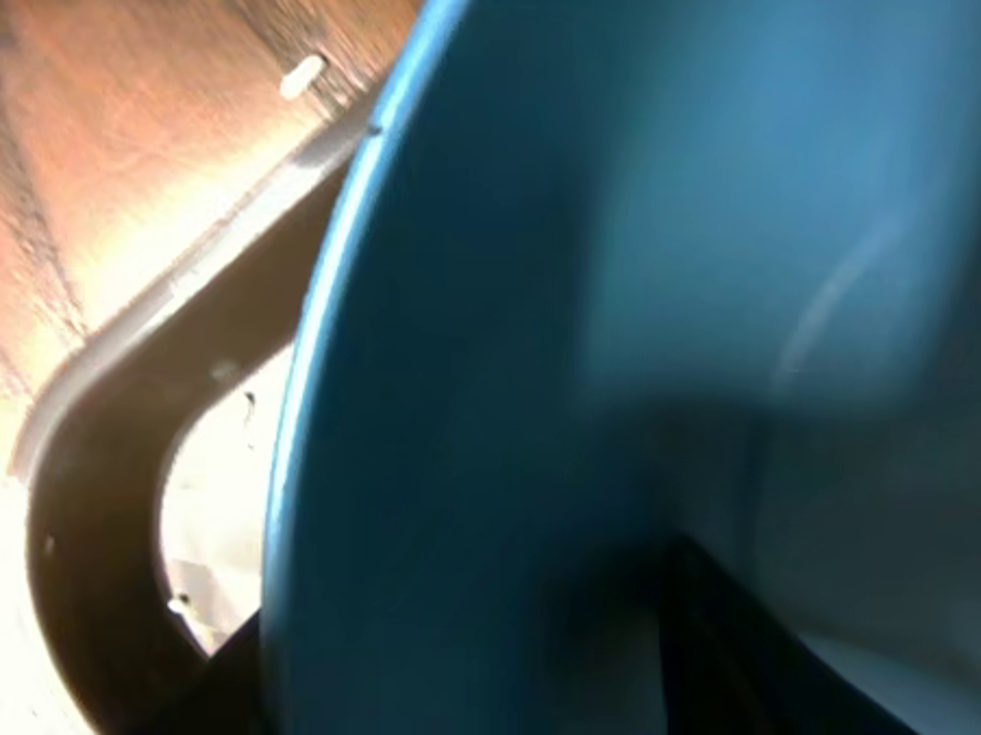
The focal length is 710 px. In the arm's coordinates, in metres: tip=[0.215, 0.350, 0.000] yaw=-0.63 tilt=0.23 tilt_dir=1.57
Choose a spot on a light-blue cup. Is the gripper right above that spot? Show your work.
Light-blue cup: at (764, 296)
Where the gripper would land: (521, 561)
Error right in the picture ≈ 0.030 m
Error up in the picture ≈ 0.043 m
Picture right, in the arm's axes = (cos(yaw), sin(yaw)) = (cos(-0.63), sin(-0.63)) = (0.808, -0.589)
Picture up, in the arm's axes = (-sin(yaw), cos(yaw)) = (0.589, 0.808)
Move = error right × picture right + error up × picture up = 0.030 × (0.808, -0.589) + 0.043 × (0.589, 0.808) = (0.050, 0.017) m
New position = tip + move = (0.215, 0.350) + (0.050, 0.017) = (0.265, 0.367) m
Distance to move = √(0.050² + 0.017²) = 0.053 m
Lined up (within 0.02 m)? 0.053 ≥ 0.02, so no
